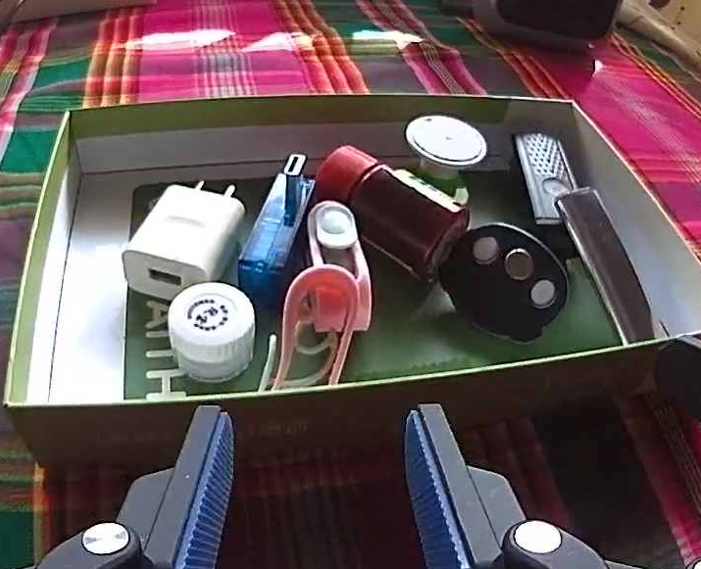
Does the surface at (174, 314) appear closer to the camera than the surface at (429, 250) in this picture?
Answer:
Yes.
Tell me if the surface at (463, 151) is beyond 300 millimetres from the camera.
Answer:
No.
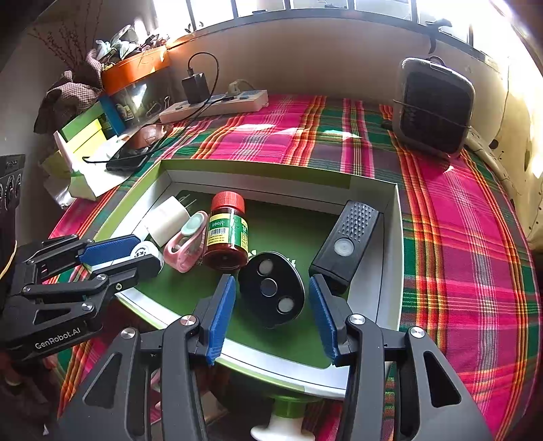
Does the surface at (235, 209) appear closer to the camera than the surface at (222, 184) in this picture?
Answer:
Yes.
Tell me if the surface at (301, 273) is beyond 300 millimetres from the camera.
Answer:
No.
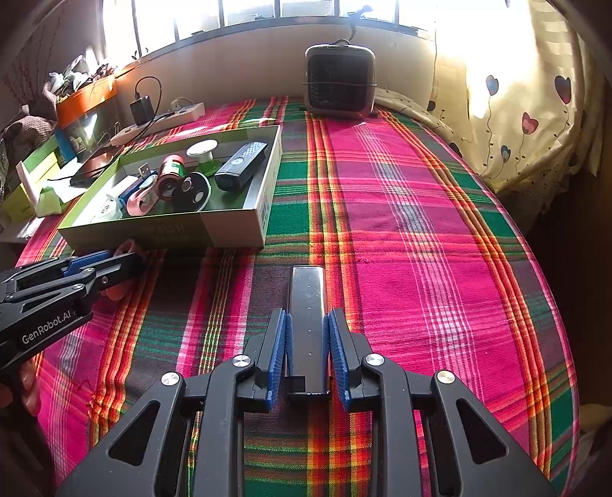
Does the surface at (165, 355) appear closer to the camera than the surface at (298, 455) in this picture?
Answer:
No.
Tell me if the surface at (507, 237) is beyond 100 millimetres from the camera.
Answer:
Yes.
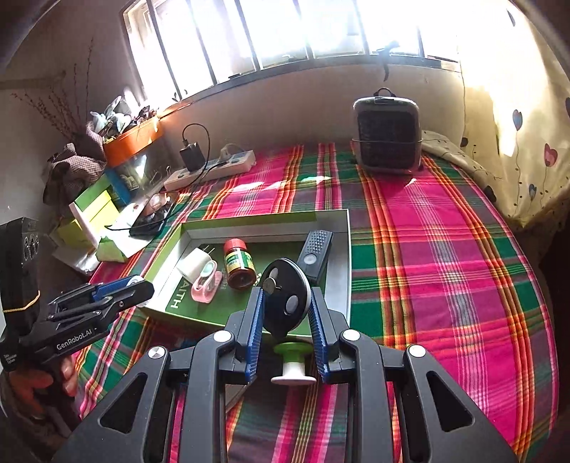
Does the surface at (198, 255) appear closer to the camera than the surface at (309, 159) in this picture?
Answer:
Yes.
Tell me if the surface at (233, 376) is beyond 30 millimetres from the camera.
Answer:
Yes.
